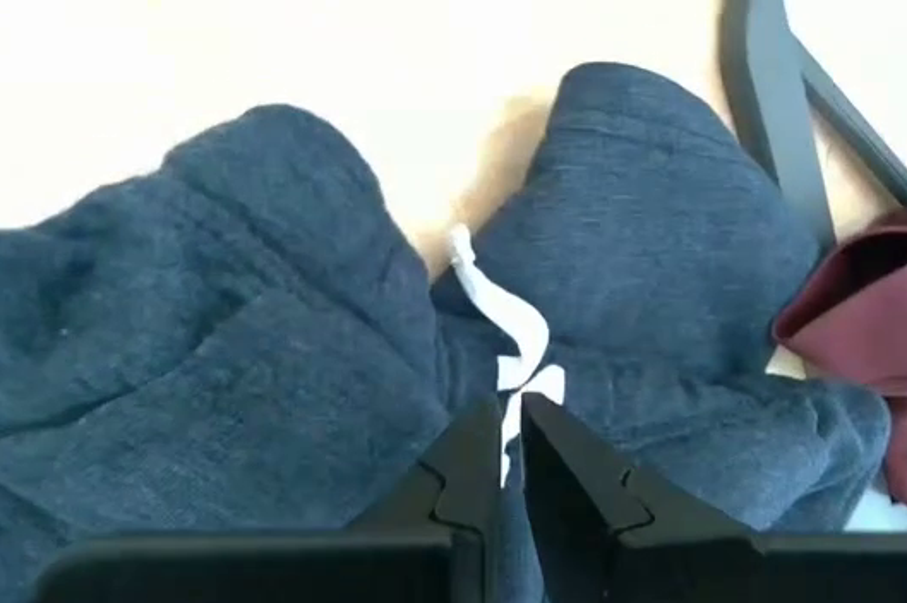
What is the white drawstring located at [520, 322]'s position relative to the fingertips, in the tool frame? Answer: right by 1 cm, up by 0 cm and forward by 4 cm
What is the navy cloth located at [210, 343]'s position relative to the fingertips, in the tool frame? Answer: left by 5 cm, up by 2 cm and back by 2 cm
